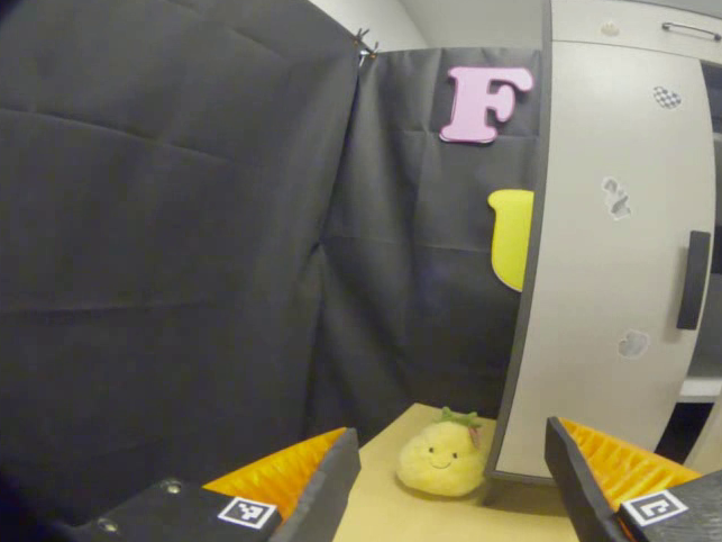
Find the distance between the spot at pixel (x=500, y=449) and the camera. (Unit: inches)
I'd say 19.7 inches.

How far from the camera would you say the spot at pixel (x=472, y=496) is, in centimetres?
It's 59.3 centimetres away.

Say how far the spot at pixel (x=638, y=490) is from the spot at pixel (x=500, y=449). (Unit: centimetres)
Around 52.5 centimetres, point to point.

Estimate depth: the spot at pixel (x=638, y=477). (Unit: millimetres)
Roughly 73 millimetres.

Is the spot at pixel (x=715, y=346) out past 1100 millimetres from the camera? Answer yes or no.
no

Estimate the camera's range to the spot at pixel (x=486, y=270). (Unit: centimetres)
98.3 centimetres, roughly.

